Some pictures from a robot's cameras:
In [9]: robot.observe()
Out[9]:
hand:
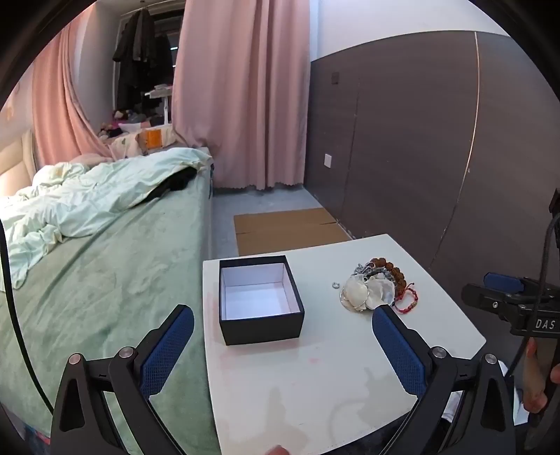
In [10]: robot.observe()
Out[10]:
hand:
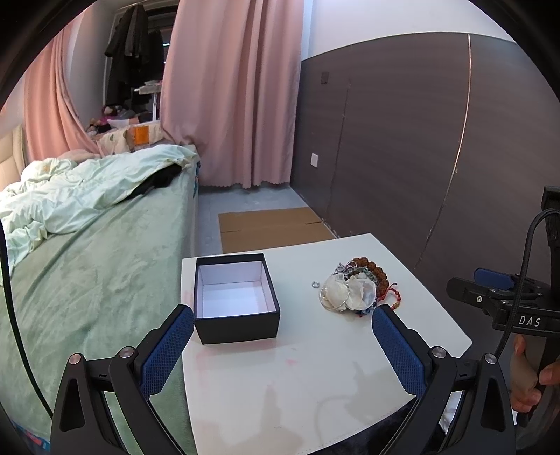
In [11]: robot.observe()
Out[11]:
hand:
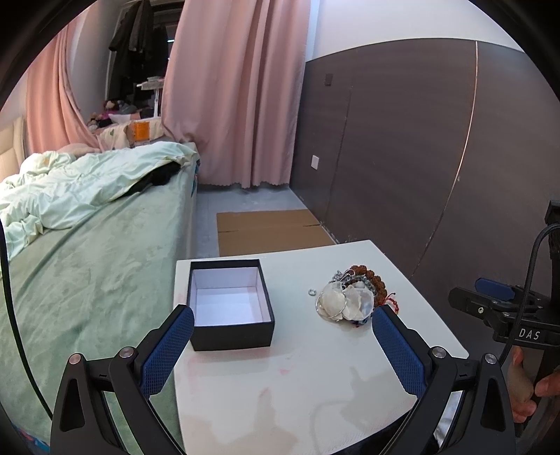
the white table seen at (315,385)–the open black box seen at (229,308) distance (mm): 162
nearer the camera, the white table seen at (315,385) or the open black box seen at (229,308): white table
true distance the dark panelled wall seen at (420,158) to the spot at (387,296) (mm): 602
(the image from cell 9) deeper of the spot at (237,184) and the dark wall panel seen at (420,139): spot at (237,184)
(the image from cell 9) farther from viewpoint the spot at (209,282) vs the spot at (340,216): spot at (340,216)
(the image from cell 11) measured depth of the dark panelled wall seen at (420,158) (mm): 631
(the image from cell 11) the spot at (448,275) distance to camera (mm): 566
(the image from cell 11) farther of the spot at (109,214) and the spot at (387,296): spot at (109,214)
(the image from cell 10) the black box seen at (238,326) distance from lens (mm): 236
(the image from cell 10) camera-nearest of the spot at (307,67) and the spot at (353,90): spot at (353,90)
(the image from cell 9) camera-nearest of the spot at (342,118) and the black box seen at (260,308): black box seen at (260,308)
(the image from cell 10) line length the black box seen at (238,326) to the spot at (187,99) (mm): 1528
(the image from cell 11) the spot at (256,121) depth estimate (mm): 1409
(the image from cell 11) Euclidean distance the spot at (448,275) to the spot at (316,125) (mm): 1232
